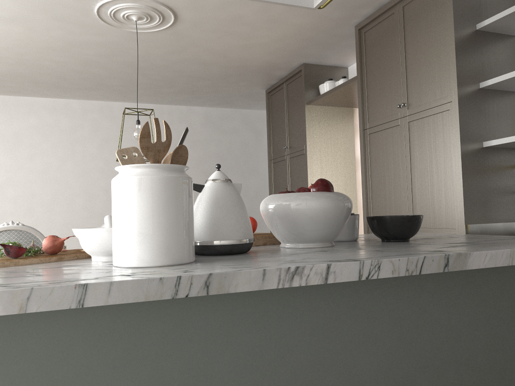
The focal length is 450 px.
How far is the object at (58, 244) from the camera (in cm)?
114.5
